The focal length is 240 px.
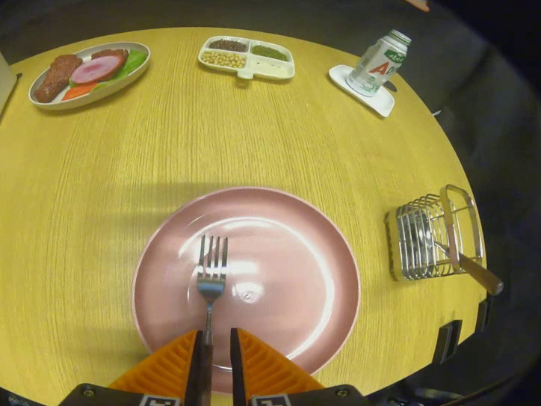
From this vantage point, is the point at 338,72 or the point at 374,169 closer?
the point at 374,169

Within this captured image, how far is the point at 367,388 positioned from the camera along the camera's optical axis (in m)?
0.19

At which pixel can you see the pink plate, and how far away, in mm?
(320, 259), 227 mm

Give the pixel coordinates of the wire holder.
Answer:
(427,240)

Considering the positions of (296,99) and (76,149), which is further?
(296,99)

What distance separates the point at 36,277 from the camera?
0.458 feet

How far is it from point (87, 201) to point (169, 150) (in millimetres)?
104

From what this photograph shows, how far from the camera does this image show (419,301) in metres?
0.26

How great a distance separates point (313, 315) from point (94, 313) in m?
0.20

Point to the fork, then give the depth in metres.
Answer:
(211, 277), 0.190 metres

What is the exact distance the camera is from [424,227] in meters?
0.25

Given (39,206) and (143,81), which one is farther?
(143,81)

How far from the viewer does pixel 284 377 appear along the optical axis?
0.08 m

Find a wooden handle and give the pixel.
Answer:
[473, 267]

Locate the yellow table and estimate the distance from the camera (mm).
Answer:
(74, 205), 182 mm

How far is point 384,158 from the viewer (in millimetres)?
348

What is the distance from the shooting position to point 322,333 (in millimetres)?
197

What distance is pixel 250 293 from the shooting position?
0.648 ft

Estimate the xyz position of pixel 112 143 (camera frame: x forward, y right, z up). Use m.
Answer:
(0.223, -0.167, 0.084)

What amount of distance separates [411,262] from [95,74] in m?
0.49

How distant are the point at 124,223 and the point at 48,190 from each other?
106 mm

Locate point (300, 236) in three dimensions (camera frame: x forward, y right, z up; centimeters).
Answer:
(22.9, 2.8, -3.5)
